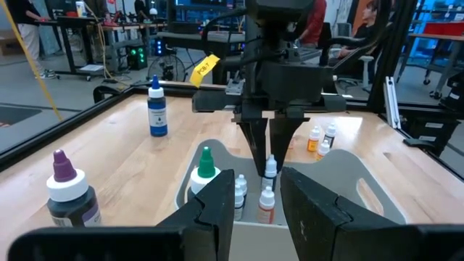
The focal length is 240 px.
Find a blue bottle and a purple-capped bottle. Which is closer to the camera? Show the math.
Blue bottle: at (156, 100), depth ≈ 43.2 cm
Purple-capped bottle: at (71, 204), depth ≈ 18.4 cm
Compare the depths: 18.4 < 43.2
Closer to the camera: purple-capped bottle
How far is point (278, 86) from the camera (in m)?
0.216
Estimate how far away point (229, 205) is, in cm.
8.1
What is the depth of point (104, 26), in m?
3.463
